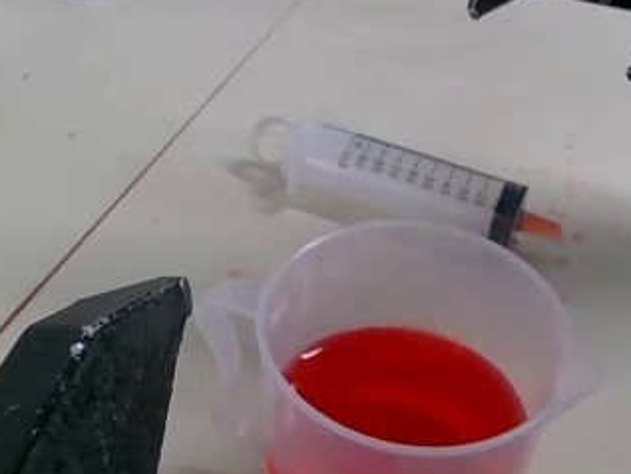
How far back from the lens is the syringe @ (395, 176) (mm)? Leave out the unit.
425
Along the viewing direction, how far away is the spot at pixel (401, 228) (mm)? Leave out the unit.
273
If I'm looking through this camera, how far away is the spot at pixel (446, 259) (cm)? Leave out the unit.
27
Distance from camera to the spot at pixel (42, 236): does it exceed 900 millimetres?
no
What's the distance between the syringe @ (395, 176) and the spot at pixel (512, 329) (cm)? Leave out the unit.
18
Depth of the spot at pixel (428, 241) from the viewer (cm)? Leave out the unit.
27
